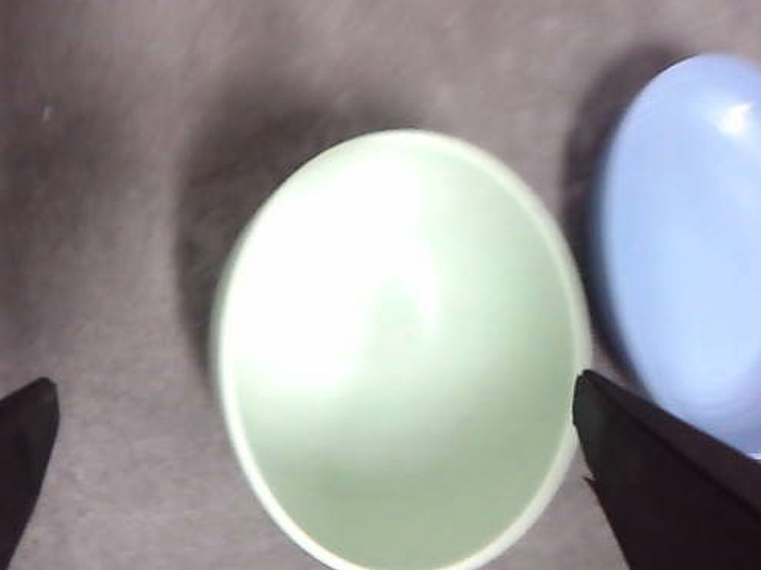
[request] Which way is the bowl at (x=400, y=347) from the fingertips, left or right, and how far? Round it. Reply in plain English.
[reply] To line the gripper up with the bowl at (x=400, y=347), it needs to move 3 centimeters right.
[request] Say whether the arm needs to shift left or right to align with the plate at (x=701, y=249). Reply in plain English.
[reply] Relative to the end effector, the plate at (x=701, y=249) falls on the right.
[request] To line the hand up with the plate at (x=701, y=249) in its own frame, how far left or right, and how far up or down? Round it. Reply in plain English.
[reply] To line the gripper up with the plate at (x=701, y=249) in its own frame, it should move 19 centimeters right and 7 centimeters down.
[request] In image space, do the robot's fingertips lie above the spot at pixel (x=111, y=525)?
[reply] Yes.
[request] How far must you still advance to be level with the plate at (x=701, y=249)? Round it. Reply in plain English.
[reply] The axial distance from the jaws to the plate at (x=701, y=249) is 23 centimeters.
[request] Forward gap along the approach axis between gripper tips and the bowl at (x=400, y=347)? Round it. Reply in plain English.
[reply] The approach depth from the fingertips to the bowl at (x=400, y=347) is about 13 centimeters.
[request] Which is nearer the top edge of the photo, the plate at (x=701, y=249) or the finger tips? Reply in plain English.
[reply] The plate at (x=701, y=249) is nearer the top of the photo than the finger tips.
